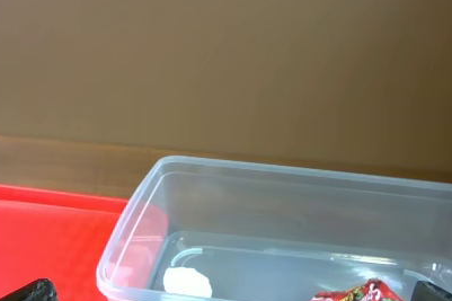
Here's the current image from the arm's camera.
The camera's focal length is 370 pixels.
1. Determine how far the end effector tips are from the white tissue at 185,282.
about 21.4 centimeters
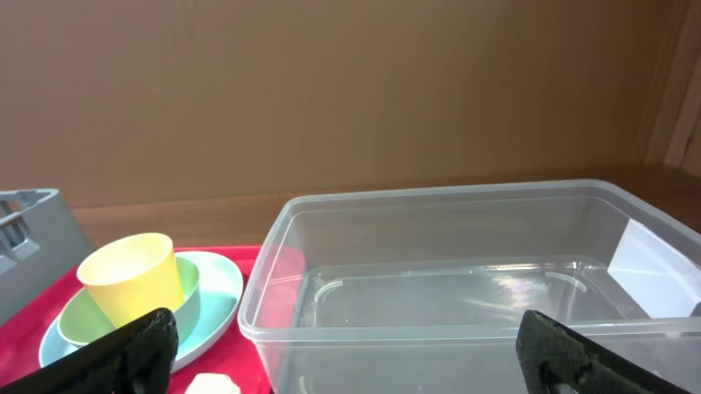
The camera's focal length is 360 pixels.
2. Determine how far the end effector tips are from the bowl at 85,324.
about 32.6 centimeters
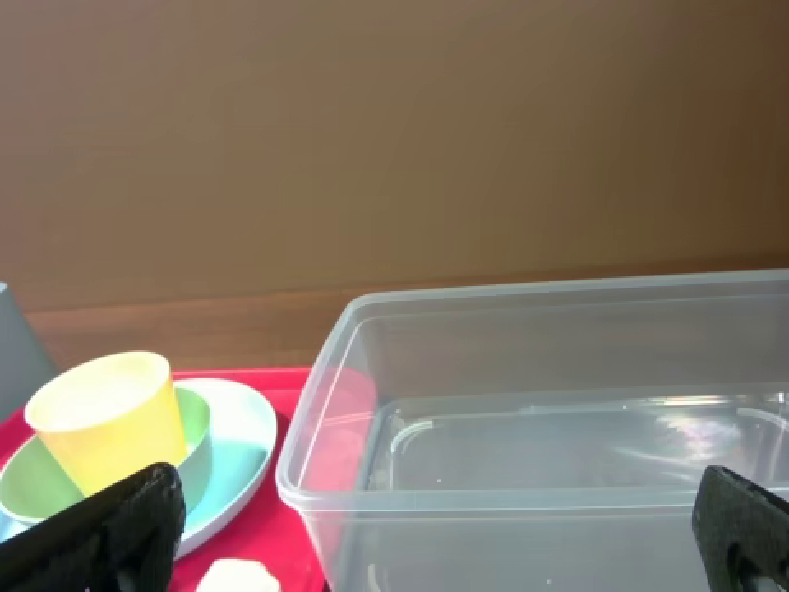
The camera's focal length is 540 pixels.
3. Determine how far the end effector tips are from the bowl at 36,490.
about 32.2 centimeters
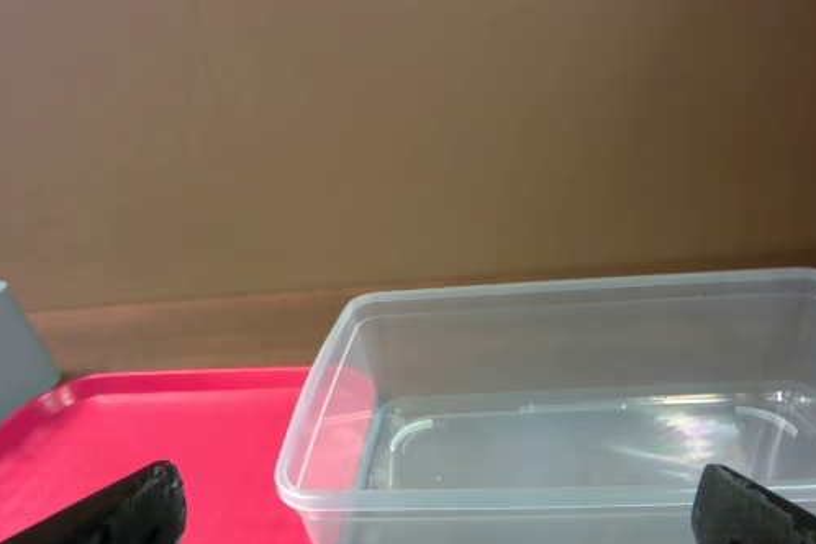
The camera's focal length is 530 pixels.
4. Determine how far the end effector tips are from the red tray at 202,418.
about 38.1 centimeters
